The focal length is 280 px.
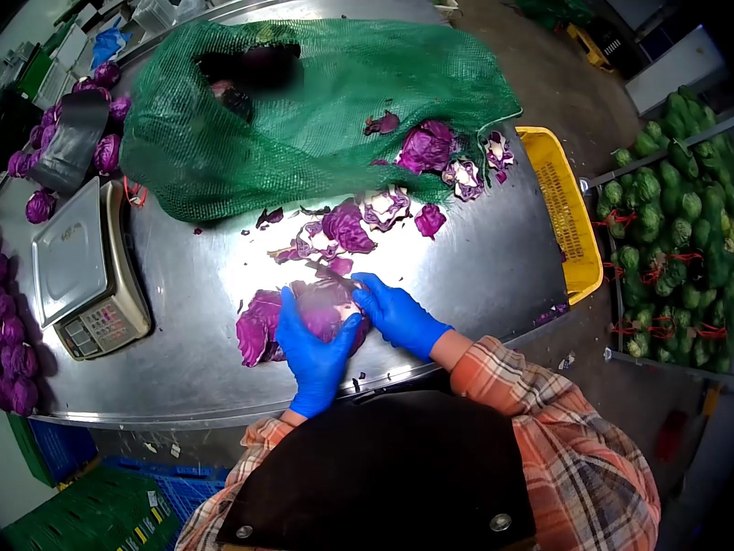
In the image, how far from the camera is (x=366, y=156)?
46.5 cm

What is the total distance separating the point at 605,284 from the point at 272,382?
1.73m

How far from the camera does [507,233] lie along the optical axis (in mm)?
506

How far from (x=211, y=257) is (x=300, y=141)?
26.2cm

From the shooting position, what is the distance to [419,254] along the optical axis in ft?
1.60

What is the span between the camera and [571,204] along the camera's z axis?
2.570 feet

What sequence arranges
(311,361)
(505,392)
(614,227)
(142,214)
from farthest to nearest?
(614,227), (142,214), (311,361), (505,392)

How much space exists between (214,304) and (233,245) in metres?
0.11

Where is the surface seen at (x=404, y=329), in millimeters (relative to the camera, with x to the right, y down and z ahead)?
(48, 68, 354)

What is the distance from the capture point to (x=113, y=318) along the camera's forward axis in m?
0.37

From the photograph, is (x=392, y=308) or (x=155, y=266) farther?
(x=155, y=266)

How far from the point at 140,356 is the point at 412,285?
0.57m

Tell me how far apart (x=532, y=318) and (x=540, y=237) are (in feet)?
0.56

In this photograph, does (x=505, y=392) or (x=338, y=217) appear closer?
(x=505, y=392)

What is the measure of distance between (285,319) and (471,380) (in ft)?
0.83

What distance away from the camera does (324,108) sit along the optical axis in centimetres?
44.0

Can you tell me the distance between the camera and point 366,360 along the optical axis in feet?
1.59

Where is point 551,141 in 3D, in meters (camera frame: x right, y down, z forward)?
(0.666, -0.470, 0.764)

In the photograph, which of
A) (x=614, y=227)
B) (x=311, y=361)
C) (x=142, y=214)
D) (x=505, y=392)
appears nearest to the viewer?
(x=505, y=392)

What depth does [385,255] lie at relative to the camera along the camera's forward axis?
1.590 feet

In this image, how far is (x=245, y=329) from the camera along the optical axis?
0.45 m

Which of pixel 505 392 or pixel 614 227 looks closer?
pixel 505 392

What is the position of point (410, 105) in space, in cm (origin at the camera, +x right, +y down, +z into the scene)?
(9.4, -35.0, 50.3)
